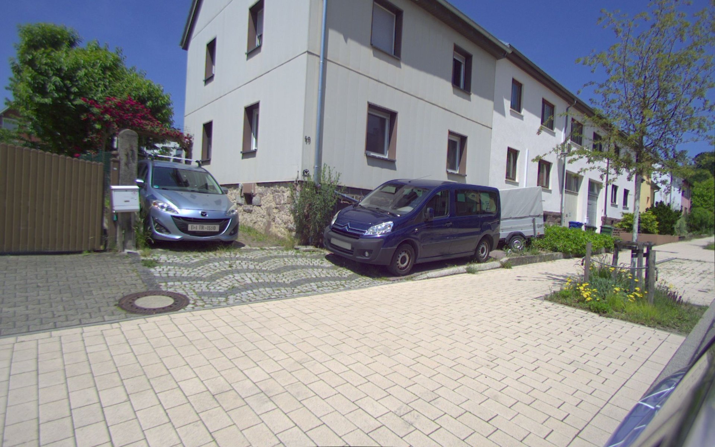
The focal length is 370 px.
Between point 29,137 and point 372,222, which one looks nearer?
point 372,222

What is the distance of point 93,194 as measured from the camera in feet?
19.5

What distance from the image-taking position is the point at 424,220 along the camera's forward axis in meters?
7.45

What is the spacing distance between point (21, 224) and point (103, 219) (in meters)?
1.00

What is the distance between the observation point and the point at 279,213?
30.3 ft

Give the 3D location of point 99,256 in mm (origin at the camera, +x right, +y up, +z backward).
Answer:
(-3939, -560, -5762)

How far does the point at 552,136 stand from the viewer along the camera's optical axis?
18169mm

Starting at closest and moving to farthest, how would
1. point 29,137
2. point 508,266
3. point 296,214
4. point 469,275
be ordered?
point 469,275 → point 296,214 → point 508,266 → point 29,137

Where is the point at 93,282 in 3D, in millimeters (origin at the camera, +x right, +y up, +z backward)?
(-3395, -792, -4848)

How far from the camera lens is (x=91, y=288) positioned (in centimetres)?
463

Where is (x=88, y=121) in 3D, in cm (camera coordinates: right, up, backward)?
(-942, 335, -1320)

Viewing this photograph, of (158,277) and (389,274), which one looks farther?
(389,274)

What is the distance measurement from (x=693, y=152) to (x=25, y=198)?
10809 millimetres

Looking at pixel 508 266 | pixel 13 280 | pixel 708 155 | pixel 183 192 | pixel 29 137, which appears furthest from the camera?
pixel 29 137

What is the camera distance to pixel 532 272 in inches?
345

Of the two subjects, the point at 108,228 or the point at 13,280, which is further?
the point at 108,228

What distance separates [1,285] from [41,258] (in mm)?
1053

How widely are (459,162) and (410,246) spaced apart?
6.99m

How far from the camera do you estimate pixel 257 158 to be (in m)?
10.1

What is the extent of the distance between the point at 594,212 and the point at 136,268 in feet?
86.5

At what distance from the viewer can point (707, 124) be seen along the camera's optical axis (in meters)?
5.85

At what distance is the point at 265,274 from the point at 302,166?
10.3ft

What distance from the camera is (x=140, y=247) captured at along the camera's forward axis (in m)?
6.44
